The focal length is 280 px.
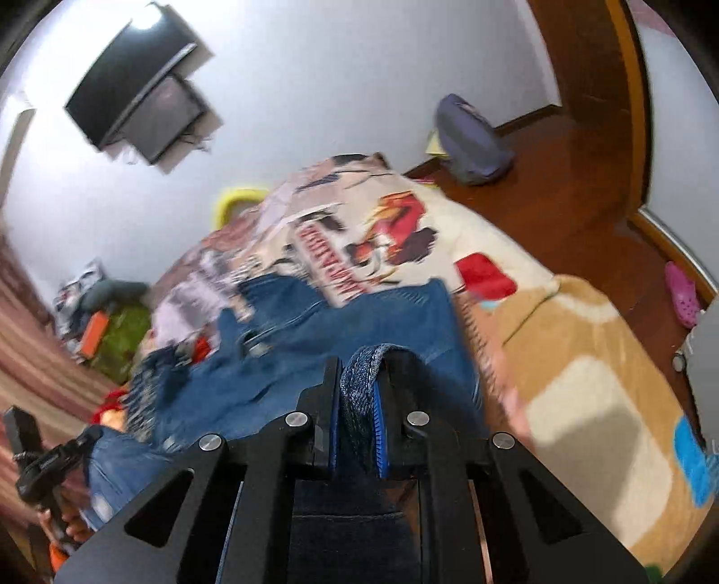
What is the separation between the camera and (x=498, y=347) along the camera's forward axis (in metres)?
0.235

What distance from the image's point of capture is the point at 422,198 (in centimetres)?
48.0

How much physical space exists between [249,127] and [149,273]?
108.6cm

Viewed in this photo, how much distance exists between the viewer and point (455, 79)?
1041 mm

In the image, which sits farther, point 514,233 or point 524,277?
point 514,233

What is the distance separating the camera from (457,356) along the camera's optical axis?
0.224m

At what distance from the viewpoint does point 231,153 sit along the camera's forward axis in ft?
3.686

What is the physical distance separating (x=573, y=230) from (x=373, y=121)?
102.9 centimetres

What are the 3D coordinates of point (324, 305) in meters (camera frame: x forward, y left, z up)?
(0.331, 0.031, -0.009)

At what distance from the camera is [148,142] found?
0.881m

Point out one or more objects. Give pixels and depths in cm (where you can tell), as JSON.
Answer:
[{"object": "grey-blue bag", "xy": [472, 139], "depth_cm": 104.5}, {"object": "wooden floor", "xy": [562, 179], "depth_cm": 90.5}, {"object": "dark screen", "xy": [131, 95]}, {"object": "pink clog", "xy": [683, 291]}]

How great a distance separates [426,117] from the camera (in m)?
1.189

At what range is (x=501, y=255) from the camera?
357mm

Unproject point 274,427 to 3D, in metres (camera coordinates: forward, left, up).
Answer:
(0.071, 0.022, -0.037)

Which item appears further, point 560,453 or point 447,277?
point 447,277

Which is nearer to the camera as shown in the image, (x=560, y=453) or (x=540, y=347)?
(x=560, y=453)

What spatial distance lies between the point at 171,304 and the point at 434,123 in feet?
4.718

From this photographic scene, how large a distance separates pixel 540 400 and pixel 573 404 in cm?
3.2
